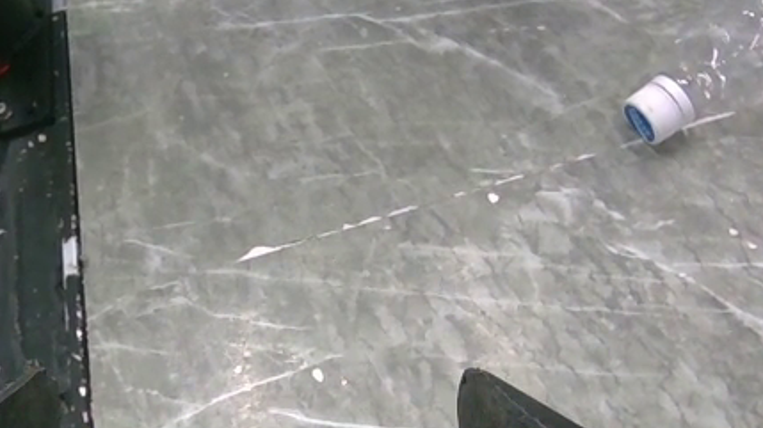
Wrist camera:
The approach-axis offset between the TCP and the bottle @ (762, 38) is 27.6 cm.
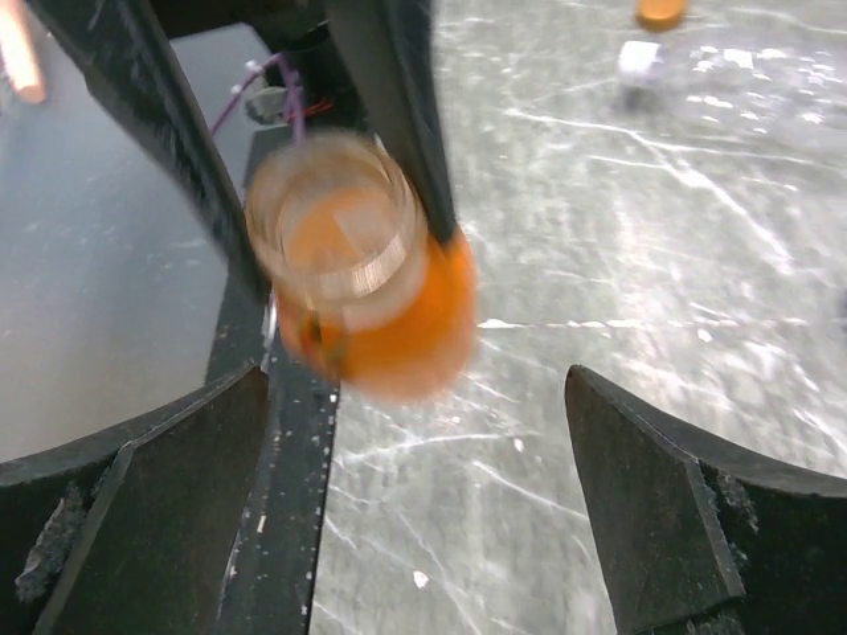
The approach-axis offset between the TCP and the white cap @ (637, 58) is 31.1 cm.
